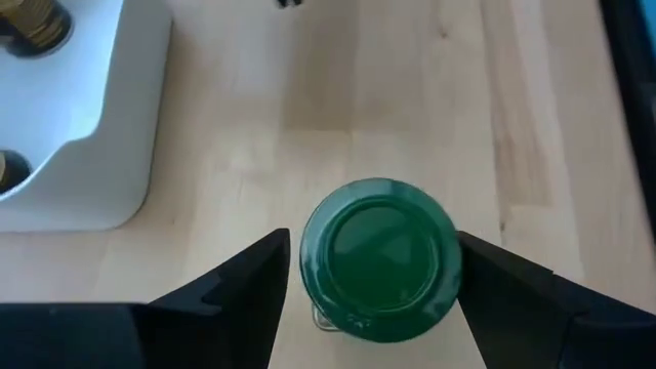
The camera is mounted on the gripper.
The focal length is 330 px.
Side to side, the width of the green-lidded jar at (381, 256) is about 4.1 cm.
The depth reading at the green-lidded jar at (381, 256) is 8.4 cm.
